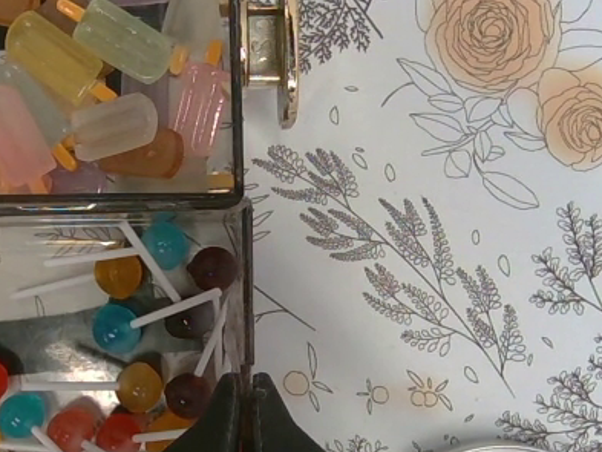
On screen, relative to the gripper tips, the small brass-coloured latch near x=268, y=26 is higher.
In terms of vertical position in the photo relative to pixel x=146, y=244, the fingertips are further down.
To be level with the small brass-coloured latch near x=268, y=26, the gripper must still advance 86 mm.
